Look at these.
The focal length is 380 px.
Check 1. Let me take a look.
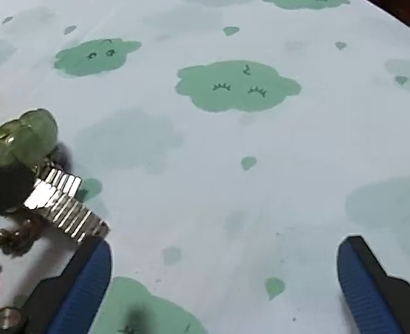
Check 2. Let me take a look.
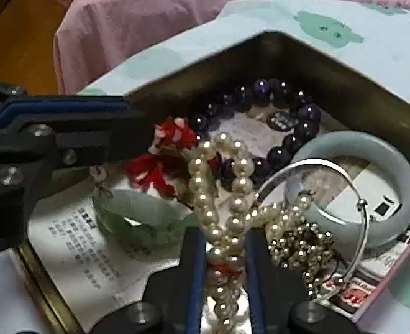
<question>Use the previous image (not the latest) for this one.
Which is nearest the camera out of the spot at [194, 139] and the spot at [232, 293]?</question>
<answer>the spot at [232, 293]</answer>
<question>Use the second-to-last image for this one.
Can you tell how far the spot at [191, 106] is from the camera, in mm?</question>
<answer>About 206 millimetres.</answer>
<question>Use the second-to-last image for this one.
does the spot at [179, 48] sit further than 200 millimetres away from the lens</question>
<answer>Yes.</answer>
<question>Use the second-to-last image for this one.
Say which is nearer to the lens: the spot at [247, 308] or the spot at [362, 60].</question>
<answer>The spot at [247, 308] is nearer the lens.</answer>
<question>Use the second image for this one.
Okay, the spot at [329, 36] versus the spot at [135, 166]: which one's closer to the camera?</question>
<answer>The spot at [135, 166].</answer>
